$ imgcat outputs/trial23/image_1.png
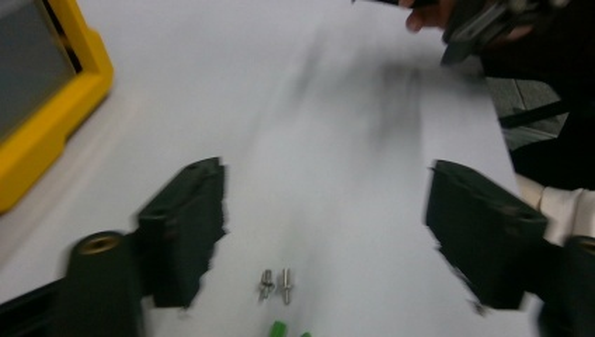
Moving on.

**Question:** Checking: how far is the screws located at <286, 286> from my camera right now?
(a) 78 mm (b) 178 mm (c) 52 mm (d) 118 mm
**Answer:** b

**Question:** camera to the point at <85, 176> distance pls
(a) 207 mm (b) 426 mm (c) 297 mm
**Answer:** a

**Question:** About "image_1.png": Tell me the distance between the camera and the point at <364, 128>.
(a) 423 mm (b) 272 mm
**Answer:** b

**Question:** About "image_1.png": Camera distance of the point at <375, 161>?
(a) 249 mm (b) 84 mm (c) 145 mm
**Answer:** a

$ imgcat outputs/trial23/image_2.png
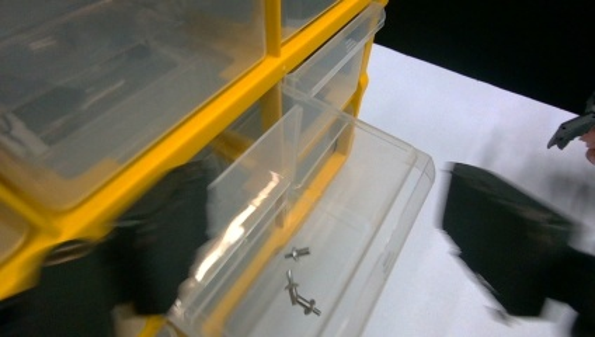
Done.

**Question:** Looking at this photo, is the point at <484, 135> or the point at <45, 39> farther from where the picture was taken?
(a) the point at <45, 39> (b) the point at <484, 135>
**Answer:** b

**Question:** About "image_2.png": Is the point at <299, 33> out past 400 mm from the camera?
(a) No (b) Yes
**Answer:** a

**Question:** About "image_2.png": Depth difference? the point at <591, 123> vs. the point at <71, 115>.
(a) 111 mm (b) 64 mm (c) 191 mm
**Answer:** c

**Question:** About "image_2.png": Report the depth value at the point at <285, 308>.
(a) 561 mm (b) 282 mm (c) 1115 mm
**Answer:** b

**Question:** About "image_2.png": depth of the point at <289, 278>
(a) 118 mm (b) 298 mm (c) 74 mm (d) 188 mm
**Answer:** b

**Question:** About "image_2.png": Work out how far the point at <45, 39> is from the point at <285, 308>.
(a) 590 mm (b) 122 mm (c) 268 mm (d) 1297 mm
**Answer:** c

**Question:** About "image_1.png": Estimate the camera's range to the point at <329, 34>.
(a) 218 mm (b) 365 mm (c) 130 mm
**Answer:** b

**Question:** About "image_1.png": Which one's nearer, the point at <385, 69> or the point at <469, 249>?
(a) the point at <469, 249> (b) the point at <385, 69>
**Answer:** a

